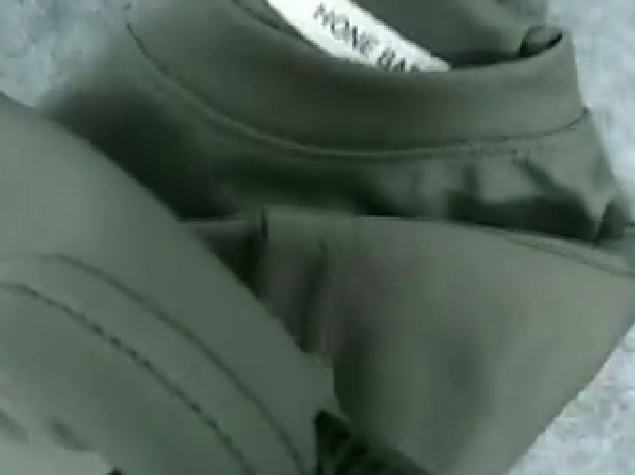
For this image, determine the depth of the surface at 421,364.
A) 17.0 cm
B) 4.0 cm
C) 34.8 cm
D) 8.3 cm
A
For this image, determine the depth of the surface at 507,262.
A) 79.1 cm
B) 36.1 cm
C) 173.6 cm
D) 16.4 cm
D
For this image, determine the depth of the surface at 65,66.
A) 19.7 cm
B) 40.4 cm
A
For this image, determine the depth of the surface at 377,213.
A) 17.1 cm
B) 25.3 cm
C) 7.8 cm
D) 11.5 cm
A
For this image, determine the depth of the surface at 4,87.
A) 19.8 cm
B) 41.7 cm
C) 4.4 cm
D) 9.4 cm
A
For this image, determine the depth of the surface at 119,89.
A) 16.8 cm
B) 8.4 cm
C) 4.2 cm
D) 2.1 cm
A
